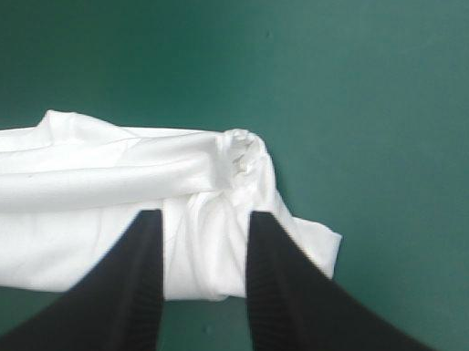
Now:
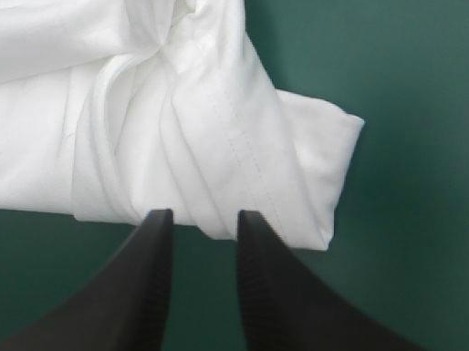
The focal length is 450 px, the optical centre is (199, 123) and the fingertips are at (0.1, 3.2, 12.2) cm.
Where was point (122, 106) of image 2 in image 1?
[201, 223]
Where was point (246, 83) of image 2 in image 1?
[278, 212]
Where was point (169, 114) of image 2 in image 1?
[233, 227]
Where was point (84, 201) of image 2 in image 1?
[177, 283]
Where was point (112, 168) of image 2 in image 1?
[201, 259]
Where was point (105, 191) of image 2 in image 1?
[194, 275]
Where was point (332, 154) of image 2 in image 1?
[326, 254]
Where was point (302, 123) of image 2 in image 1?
[308, 236]
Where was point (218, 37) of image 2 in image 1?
[259, 186]
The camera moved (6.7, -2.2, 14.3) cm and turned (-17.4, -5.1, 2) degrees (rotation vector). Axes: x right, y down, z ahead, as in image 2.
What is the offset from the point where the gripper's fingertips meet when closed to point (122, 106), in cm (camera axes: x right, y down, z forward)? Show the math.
In image 1: (201, 223)
Lens distortion: small
Without the rotation = (201, 223) rotated by (17.4, 5.1, -2) degrees = (242, 84)
Disparity in x = 242 − 122 = 120 px
Pixels from centre = 242 − 199 = 43 px
Depth = (focal length × move right − pixels from centre × move ahead) / disparity = (450 × 6.7 − 43 × 14.3) / 120 = (3015 − 614.9) / 120 = 2400.1 / 120 = 20.0 cm
Right of the camera = (x − centre x) × depth / focal length = (122 − 199) × 20.0 / 450 = -3.4 cm
Down from the camera = (y − centre y) × depth / focal length = (106 − 123) × 20.0 / 450 = -0.8 cm
Offset = (right, down, depth) − fingertips = (-3.4, -0.8, 20.0) − (0.1, 3.2, 12.2) = (-3.5, -4.0, 7.8) cm
Would the fingertips close on that exact spot? no
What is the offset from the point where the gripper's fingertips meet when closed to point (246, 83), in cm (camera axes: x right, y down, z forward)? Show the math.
In image 1: (278, 212)
Lens distortion: small
Without the rotation = (278, 212) rotated by (17.4, 5.1, -2) degrees = (320, 71)
Disparity in x = 320 − 246 = 74 px
Pixels from centre = 320 − 199 = 121 px
Depth = (focal length × move right − pixels from centre × move ahead) / disparity = (450 × 6.7 − 121 × 14.3) / 74 = (3015 − 1730.3) / 74 = 1284.7 / 74 = 17.4 cm
Right of the camera = (x − centre x) × depth / focal length = (246 − 199) × 17.4 / 450 = 1.8 cm
Down from the camera = (y − centre y) × depth / focal length = (83 − 123) × 17.4 / 450 = -1.5 cm
Offset = (right, down, depth) − fingertips = (1.8, -1.5, 17.4) − (0.1, 3.2, 12.2) = (1.7, -4.7, 5.2) cm
Would the fingertips close on that exact spot? no
